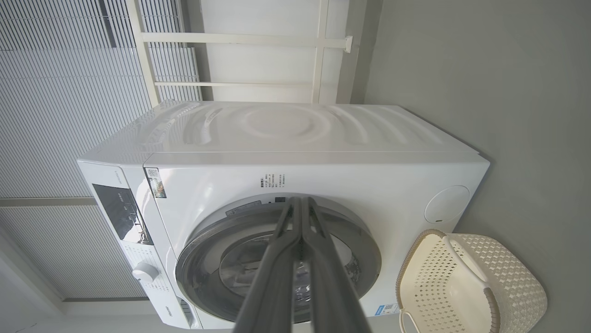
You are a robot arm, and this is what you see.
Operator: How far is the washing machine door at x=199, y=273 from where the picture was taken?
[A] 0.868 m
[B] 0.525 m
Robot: [B] 0.525 m
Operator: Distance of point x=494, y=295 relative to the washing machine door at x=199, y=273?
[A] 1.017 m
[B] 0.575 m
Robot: [B] 0.575 m
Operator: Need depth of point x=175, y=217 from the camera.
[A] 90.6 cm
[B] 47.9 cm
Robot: [B] 47.9 cm
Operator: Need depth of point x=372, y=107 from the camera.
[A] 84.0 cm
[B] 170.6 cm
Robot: [A] 84.0 cm
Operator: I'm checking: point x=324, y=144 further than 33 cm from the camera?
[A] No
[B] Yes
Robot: [B] Yes
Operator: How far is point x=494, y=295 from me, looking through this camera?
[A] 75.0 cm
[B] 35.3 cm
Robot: [B] 35.3 cm
